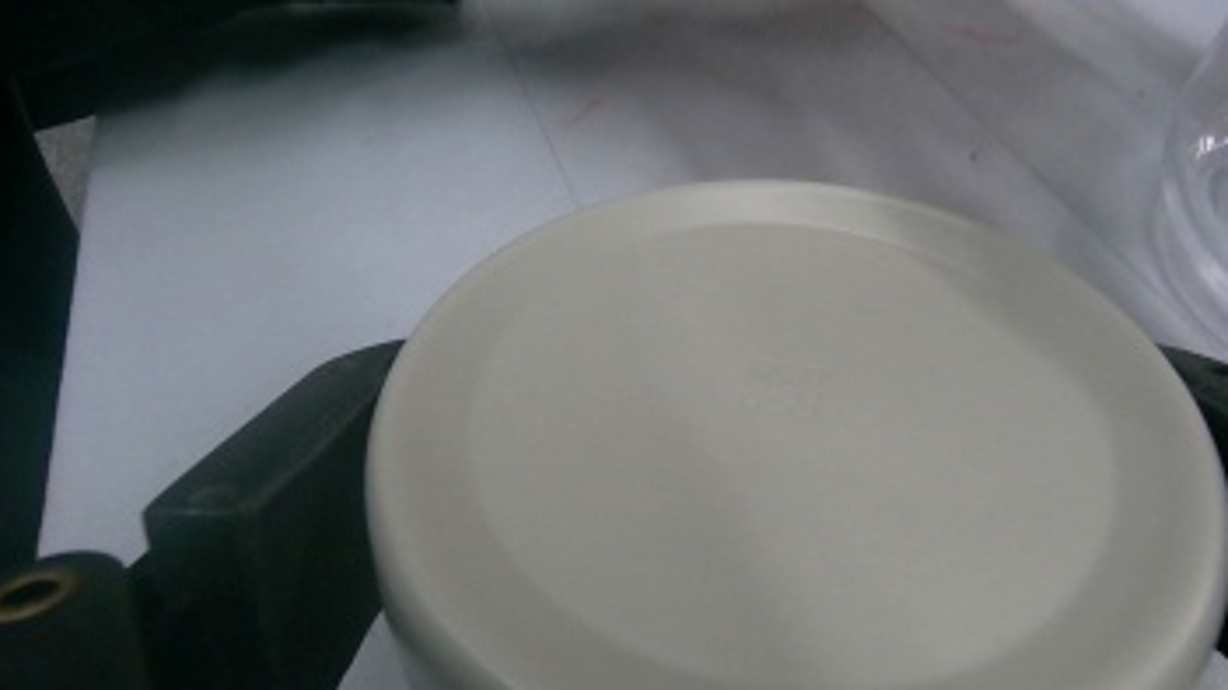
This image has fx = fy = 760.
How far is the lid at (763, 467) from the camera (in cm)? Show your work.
Actual span ≈ 7.4 cm
Endpoints: (365, 467), (1219, 467)
Apparent span = 1219 − 365 = 854 px
Distance = focal length × actual span / apparent span = 760 × 7.4 / 854 = 6.6 cm
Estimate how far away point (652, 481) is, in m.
0.07
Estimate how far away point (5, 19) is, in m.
0.18
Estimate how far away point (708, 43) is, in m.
0.20
